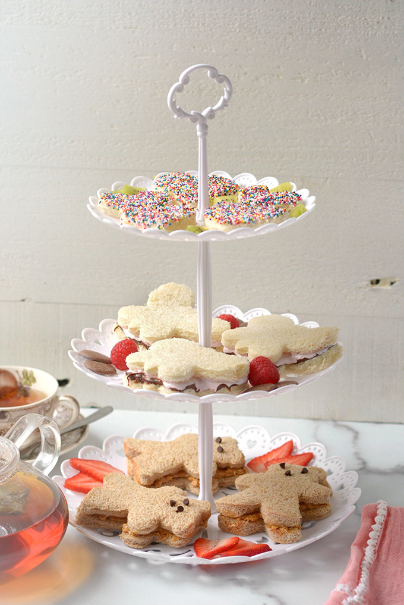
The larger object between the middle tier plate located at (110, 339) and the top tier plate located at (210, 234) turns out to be the middle tier plate.
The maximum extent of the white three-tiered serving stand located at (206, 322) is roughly 42 centimeters.
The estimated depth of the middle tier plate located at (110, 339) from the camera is 91 centimeters.
